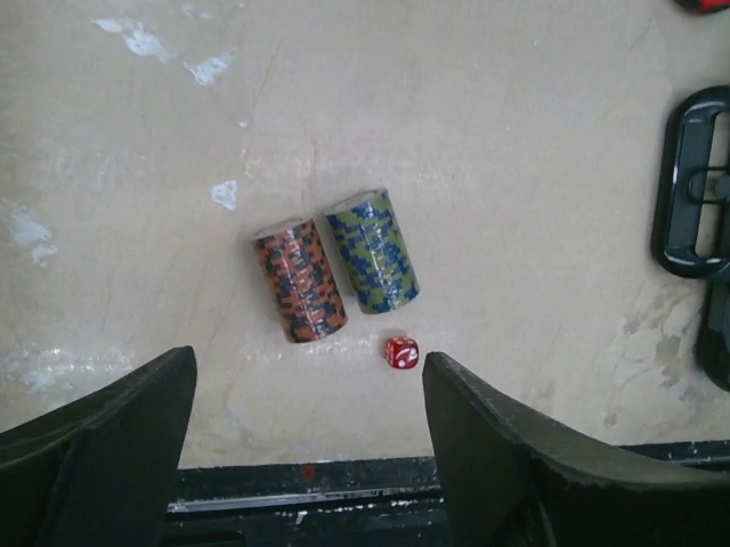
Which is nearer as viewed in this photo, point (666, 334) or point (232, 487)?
point (232, 487)

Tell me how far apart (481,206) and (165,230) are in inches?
8.12

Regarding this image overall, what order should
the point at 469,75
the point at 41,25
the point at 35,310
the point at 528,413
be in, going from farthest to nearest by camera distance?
the point at 469,75 → the point at 35,310 → the point at 41,25 → the point at 528,413

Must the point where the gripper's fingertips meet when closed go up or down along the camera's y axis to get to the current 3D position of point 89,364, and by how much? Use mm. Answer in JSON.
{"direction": "down", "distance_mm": 29}

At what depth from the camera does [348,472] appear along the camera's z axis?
35.1 centimetres

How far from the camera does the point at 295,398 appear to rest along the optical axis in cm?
32.7

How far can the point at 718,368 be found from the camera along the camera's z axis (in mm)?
407

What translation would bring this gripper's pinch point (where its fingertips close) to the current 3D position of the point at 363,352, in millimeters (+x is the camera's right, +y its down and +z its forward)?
(15, 29, 189)

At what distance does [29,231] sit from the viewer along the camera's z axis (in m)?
0.26

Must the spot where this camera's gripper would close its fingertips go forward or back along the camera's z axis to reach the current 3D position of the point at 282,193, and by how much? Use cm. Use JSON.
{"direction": "forward", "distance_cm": 15.1}

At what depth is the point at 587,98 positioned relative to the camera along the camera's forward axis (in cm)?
35.1

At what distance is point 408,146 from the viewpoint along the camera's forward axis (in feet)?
1.04

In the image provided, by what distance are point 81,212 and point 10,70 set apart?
0.08 m

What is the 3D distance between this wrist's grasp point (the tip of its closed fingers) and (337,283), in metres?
0.17

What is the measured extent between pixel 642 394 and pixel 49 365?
44.4 cm

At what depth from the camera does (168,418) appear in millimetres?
115

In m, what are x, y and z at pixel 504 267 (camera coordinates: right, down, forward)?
(0.099, -0.004, 0.357)

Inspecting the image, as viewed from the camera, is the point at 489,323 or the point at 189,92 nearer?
the point at 189,92

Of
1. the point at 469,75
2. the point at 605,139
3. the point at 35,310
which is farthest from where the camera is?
the point at 605,139

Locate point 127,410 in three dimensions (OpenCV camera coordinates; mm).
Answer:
(-46, 26, 91)

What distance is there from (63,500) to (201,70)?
0.26m

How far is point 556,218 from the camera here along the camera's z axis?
362 mm

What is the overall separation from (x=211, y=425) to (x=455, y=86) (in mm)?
270

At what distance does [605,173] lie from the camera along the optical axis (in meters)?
0.37

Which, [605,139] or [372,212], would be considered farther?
[605,139]

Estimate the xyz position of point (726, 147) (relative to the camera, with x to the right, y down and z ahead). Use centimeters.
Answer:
(27.5, -9.6, 39.1)
